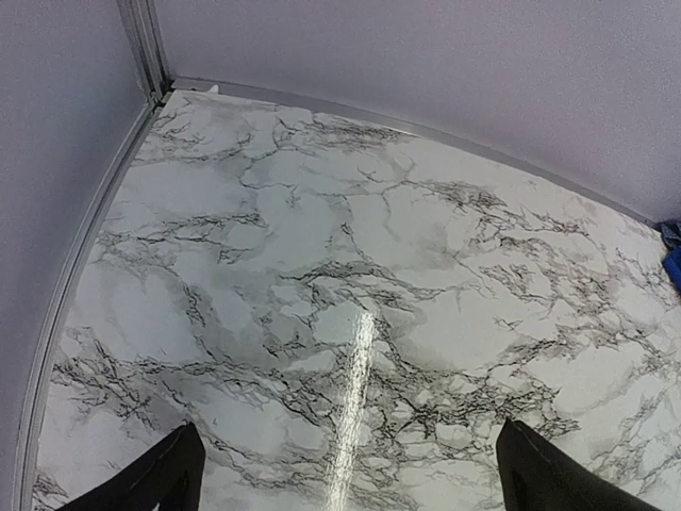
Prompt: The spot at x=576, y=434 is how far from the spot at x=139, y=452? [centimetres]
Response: 43.8

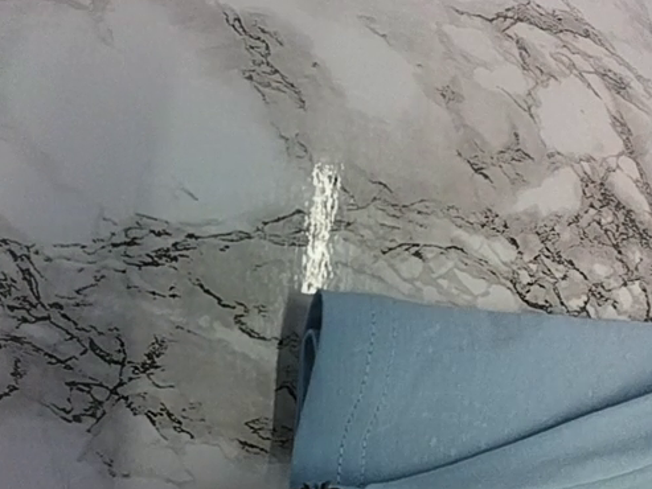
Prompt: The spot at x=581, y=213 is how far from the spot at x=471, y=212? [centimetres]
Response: 5.8

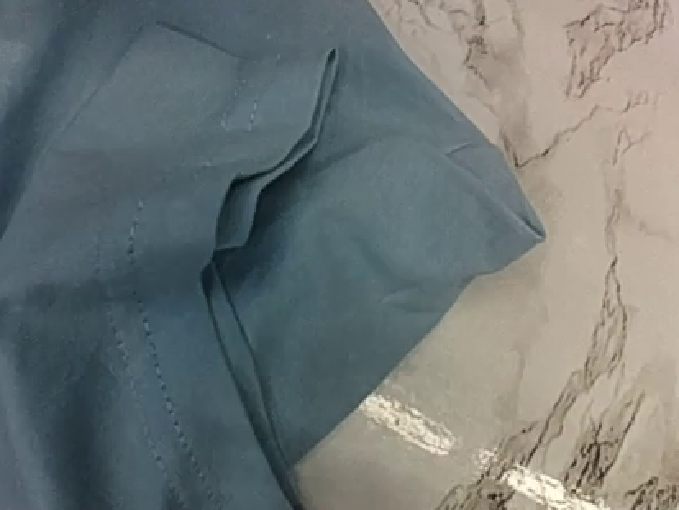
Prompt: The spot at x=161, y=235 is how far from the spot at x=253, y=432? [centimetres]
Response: 4.7

